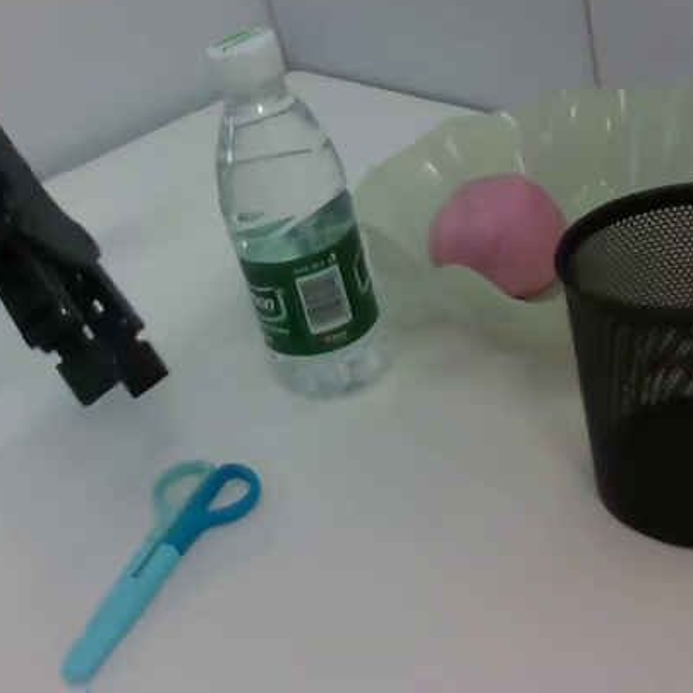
Cropping away the upper part of the picture bit by bit, which of the scissors or the bottle near (285, 199) is the last to remain?
[A] the scissors [B] the bottle
[A]

Left or right: which direction should I push the scissors to close its gap with the photo's centre line?
[A] left [B] right
[B]

